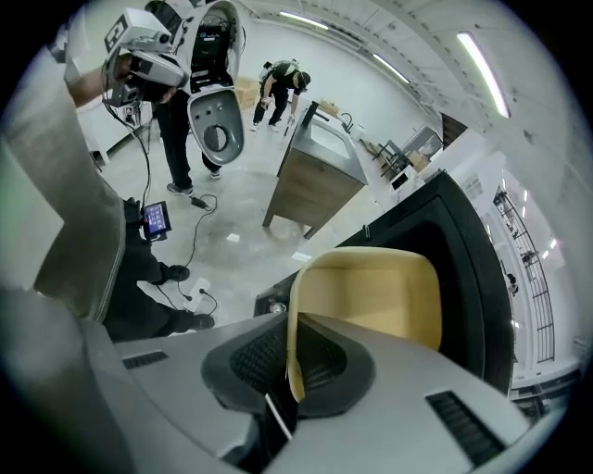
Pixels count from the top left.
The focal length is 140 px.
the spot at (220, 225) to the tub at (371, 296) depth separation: 99 centimetres
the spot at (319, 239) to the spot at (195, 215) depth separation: 41 centimetres
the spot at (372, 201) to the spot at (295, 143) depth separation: 173 centimetres
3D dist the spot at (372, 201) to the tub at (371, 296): 275 centimetres
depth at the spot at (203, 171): 129 centimetres
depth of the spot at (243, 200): 132 centimetres
